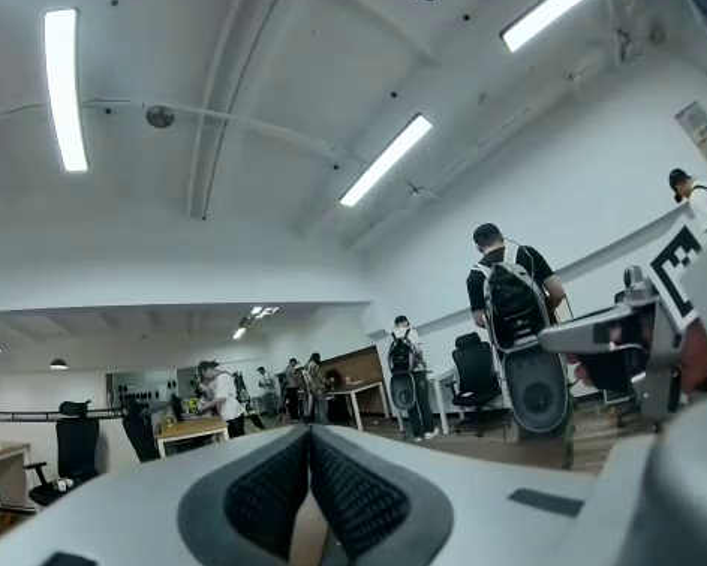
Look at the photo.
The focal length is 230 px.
the point at (204, 243) or the point at (412, 265) in front = the point at (204, 243)
the point at (238, 417) z-depth = 2.20 meters
distance camera to the point at (309, 303) = 3.19 meters
the point at (143, 361) depth = 3.66 meters
3D distance between the point at (309, 303) and the point at (412, 265) = 1.67 meters
camera depth of the point at (241, 282) = 2.61 meters
range to the point at (453, 434) = 2.39 meters
